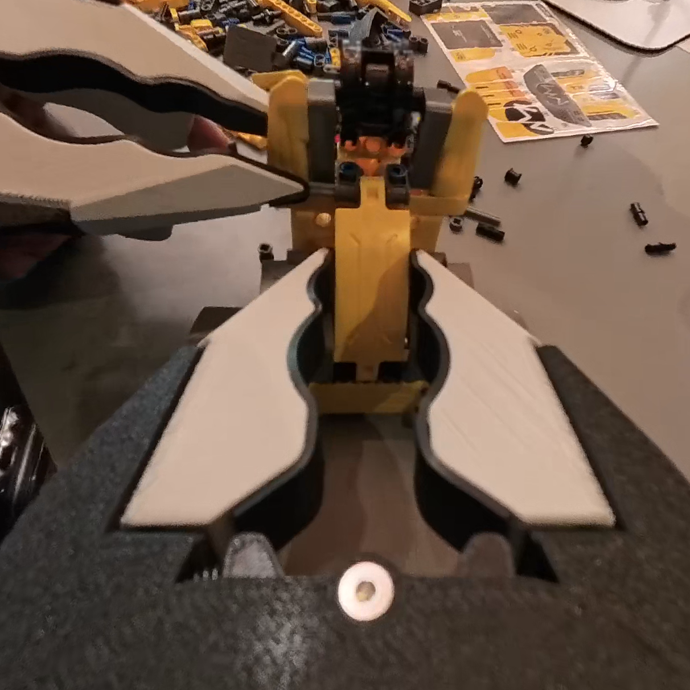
Q: Depth reading at the sticker sheet at x=541, y=69? Roughly is fine. Spell it out.
A: Thirty-three centimetres.
Q: pixel x=609, y=323 further from lens than pixel x=684, y=123
Yes or no?
A: No.
Q: Report the depth value at pixel x=38, y=151. Roughly is fine. Spell it out.
A: Twelve centimetres.
